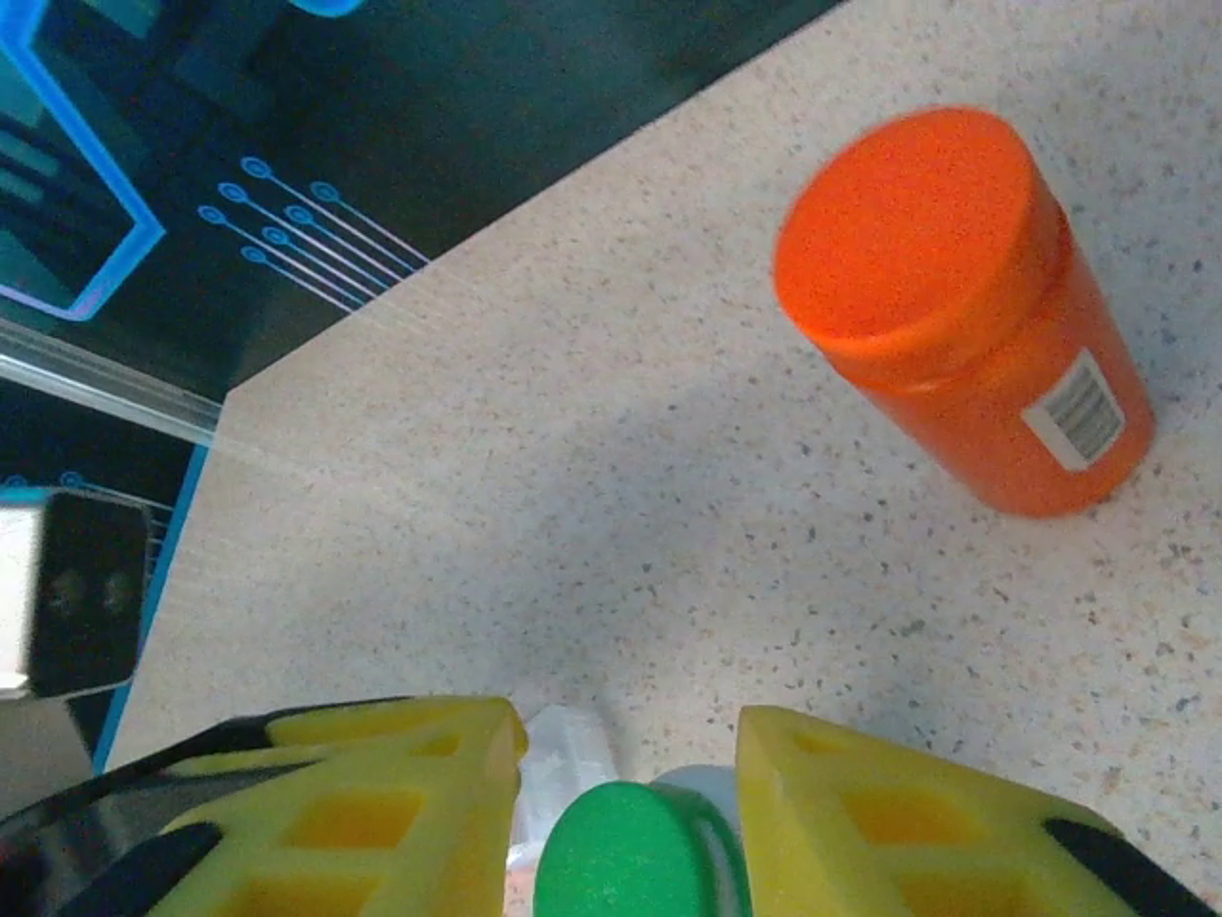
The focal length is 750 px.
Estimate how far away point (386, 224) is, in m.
0.513
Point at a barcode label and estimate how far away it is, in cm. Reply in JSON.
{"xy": [1075, 419], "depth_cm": 16.1}
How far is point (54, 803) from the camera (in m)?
0.140
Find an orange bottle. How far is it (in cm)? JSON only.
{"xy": [936, 276], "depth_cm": 12.9}
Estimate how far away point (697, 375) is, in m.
0.317
